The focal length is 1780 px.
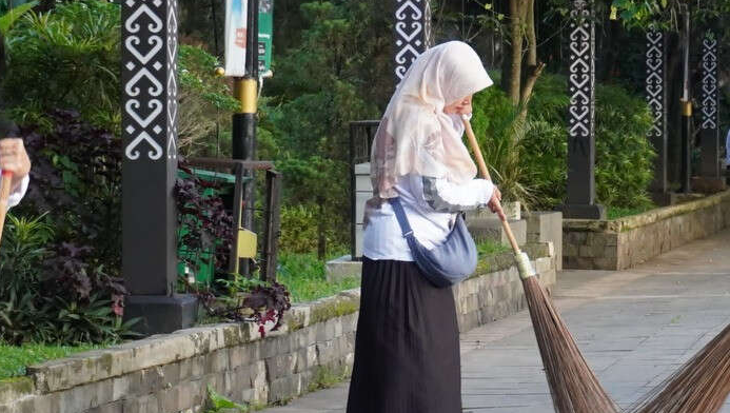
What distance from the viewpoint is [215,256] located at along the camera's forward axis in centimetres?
946

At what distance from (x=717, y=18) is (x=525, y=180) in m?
7.66

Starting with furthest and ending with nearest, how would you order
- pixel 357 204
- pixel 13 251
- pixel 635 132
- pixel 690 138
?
pixel 690 138
pixel 635 132
pixel 357 204
pixel 13 251

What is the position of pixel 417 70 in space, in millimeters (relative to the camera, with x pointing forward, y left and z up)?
(6946, -206, 531)

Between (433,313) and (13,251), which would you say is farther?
(13,251)

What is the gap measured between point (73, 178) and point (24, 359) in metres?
2.09

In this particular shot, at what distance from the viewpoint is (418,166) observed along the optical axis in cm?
691

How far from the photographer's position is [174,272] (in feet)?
28.4

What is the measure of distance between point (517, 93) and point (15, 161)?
527 inches

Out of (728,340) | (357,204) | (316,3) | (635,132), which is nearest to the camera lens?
(728,340)

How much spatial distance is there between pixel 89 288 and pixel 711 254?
40.1 feet

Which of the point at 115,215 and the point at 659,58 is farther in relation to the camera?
the point at 659,58

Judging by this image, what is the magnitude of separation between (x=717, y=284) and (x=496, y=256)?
3.04 meters

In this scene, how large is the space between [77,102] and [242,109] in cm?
119

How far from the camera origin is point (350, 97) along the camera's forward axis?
16.7 metres

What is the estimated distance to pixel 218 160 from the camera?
9599mm

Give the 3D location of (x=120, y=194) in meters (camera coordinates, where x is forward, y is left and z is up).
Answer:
(9.40, 1.28, 0.06)

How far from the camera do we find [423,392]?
685 centimetres

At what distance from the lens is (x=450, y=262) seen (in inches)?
272

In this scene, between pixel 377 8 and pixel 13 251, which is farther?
pixel 377 8

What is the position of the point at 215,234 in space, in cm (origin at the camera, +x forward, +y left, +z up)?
(932, 78, -15)

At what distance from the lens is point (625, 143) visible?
67.4 feet

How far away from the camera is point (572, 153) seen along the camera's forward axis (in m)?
18.1
